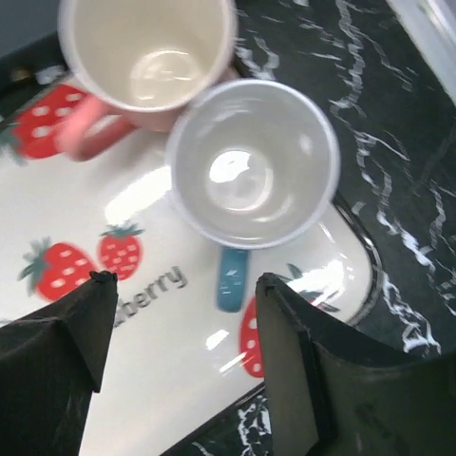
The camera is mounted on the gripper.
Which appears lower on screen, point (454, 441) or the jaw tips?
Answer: point (454, 441)
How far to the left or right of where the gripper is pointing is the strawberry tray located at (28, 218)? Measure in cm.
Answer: left by 12.1 cm
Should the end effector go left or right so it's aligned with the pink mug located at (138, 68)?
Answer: left
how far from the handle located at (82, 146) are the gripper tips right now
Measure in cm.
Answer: around 11.1 cm
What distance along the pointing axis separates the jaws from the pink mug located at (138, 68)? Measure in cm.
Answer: around 18.7 cm
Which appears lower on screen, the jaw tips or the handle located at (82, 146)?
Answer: the jaw tips
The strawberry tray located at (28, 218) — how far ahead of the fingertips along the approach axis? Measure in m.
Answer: around 0.122 m
